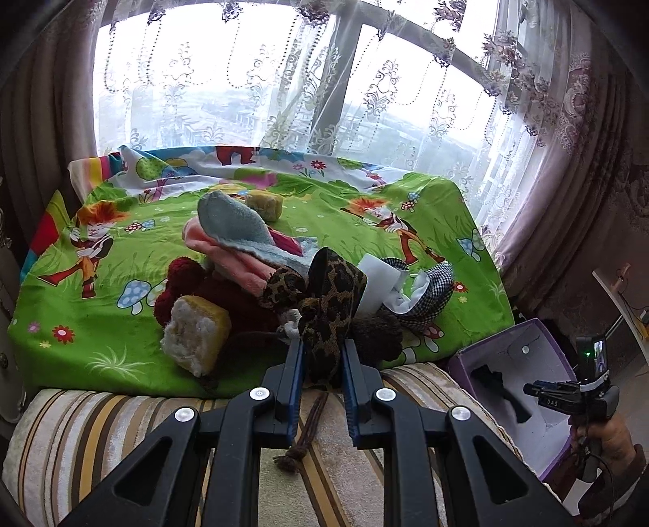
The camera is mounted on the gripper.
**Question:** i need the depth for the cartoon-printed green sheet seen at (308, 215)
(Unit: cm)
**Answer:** 49 cm.

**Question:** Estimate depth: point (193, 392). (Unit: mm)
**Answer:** 187 mm.

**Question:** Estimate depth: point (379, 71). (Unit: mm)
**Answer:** 519 mm.

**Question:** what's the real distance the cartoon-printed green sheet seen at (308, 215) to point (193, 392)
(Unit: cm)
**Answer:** 39 cm.

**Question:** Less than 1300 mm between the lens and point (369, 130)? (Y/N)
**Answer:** Y.

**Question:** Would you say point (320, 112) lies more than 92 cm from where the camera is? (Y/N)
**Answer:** N.

